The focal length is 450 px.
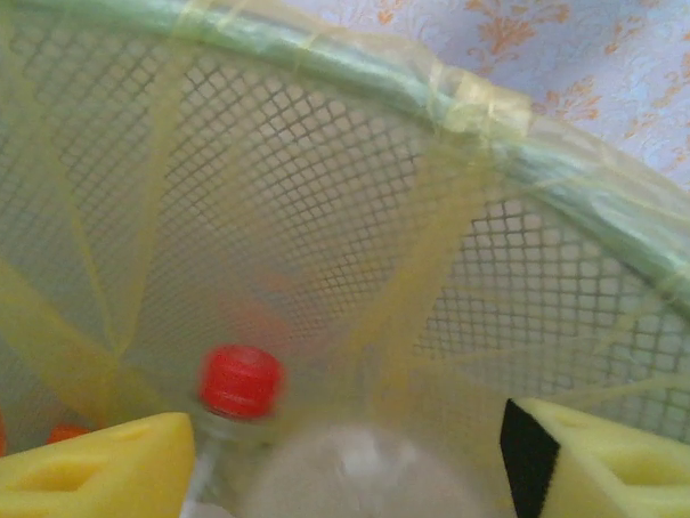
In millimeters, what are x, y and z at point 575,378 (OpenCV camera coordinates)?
(45, 24, 89)

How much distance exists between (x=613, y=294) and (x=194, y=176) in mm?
89

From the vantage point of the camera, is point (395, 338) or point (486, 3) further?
point (486, 3)

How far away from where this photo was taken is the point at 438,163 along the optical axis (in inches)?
3.29

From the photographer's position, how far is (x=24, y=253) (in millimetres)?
117

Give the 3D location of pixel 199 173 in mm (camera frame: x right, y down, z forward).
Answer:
(-34, -20, 104)

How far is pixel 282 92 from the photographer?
8.5cm

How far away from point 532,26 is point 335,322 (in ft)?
0.68

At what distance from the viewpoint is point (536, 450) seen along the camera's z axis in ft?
0.25

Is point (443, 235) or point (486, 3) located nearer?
point (443, 235)

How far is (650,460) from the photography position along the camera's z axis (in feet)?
0.22

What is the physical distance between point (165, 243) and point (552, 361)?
0.10 meters

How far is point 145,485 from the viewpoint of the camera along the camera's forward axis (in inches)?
3.04

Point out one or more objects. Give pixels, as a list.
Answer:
- blurred clear bottle (368, 488)

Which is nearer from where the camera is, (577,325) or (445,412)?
(577,325)

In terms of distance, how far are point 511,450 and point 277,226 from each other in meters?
0.07

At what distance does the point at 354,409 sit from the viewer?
16.0cm

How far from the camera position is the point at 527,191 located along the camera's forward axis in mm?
78
